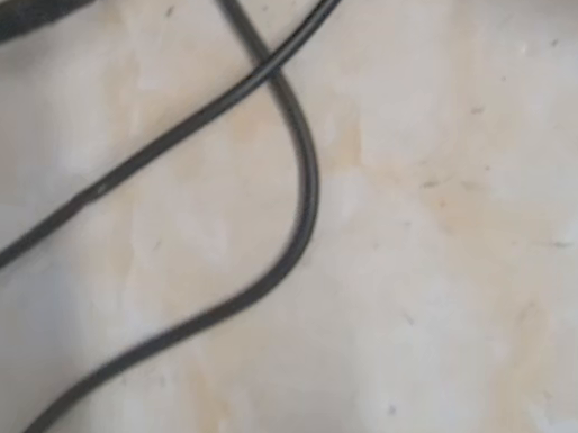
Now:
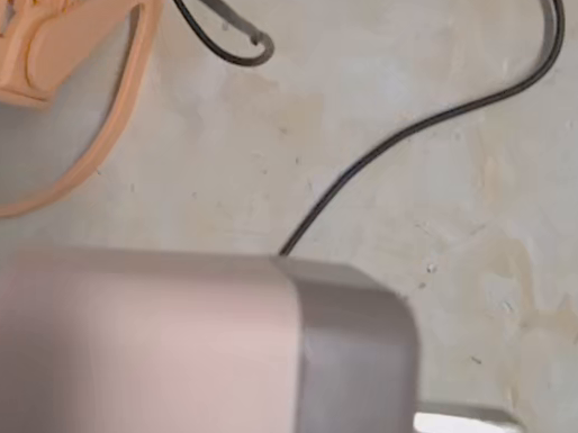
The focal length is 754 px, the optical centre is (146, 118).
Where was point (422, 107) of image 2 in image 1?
[97, 334]
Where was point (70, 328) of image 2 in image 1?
out of view
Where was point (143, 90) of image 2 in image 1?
out of view
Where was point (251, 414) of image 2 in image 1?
out of view
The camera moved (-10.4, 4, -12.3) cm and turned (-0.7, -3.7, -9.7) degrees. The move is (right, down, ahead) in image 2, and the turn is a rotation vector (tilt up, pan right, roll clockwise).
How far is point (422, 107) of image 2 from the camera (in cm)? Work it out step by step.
Same point in image 1: (97, 334)
Lens distortion: small, but non-square pixels can throw off triangulation
Depth ~ 26.9 cm
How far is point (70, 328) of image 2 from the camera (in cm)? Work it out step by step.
Same point in image 1: out of view, so can't triangulate
Depth ~ 7.1 cm
